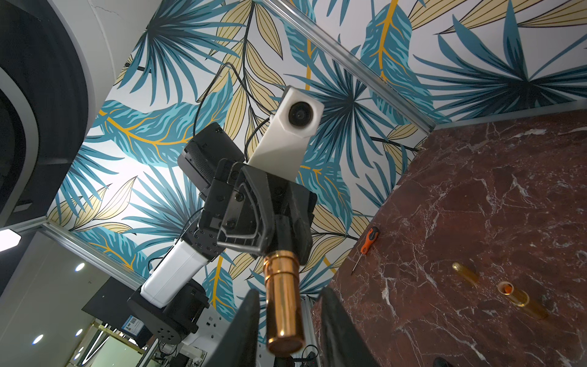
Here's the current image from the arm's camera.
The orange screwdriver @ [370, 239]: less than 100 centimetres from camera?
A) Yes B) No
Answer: A)
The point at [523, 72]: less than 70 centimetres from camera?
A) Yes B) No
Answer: A)
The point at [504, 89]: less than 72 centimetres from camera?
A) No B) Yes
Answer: B)
